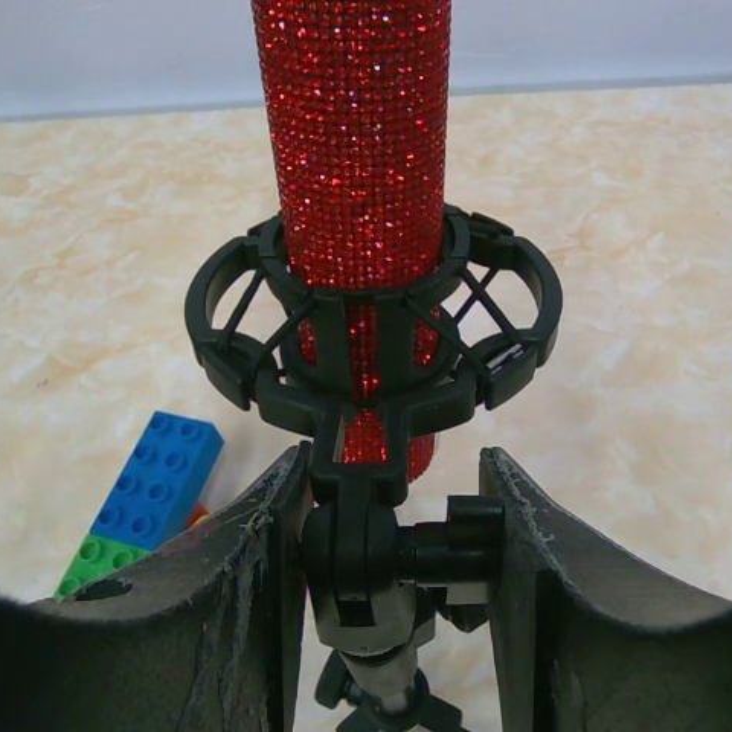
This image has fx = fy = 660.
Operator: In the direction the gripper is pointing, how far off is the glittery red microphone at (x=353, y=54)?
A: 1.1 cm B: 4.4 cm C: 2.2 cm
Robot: B: 4.4 cm
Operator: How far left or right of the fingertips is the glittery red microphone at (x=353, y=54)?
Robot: 0.8 cm to the left
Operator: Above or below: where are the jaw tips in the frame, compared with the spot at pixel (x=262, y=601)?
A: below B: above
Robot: B: above
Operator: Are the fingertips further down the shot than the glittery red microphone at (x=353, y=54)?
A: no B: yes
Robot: B: yes
